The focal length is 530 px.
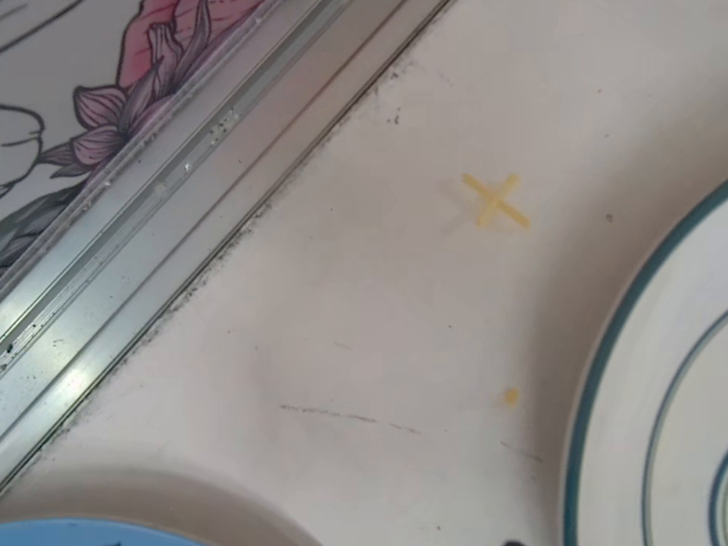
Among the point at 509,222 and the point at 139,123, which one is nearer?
the point at 509,222

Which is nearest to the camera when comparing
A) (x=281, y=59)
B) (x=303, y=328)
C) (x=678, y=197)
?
(x=303, y=328)

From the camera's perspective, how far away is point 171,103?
0.19 m

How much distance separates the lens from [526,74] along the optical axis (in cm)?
16.6

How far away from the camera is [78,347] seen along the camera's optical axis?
0.602 ft

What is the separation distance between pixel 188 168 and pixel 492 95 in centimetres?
10.9

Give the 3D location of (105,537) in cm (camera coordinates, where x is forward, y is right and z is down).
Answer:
(13.1, -6.8, 6.4)

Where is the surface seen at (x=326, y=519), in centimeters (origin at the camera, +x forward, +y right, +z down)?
(14.9, -1.2, 6.5)

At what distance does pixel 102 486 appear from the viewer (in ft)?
0.46

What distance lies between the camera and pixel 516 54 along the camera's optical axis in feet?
0.54

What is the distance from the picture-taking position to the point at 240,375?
14.7 cm

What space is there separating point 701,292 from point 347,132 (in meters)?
0.11

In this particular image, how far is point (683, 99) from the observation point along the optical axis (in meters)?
0.17

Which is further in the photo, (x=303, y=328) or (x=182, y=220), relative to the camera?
(x=182, y=220)

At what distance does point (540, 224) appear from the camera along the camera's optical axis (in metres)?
0.16

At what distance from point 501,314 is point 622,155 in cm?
6.0

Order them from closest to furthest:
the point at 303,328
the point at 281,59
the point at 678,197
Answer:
the point at 303,328 < the point at 678,197 < the point at 281,59

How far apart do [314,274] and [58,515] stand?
95 millimetres

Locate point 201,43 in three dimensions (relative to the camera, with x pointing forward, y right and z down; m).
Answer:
(0.181, -0.058, -0.075)

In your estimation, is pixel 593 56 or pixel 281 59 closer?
pixel 593 56

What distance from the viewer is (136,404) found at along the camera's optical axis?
0.14 metres

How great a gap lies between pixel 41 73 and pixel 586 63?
0.507 feet
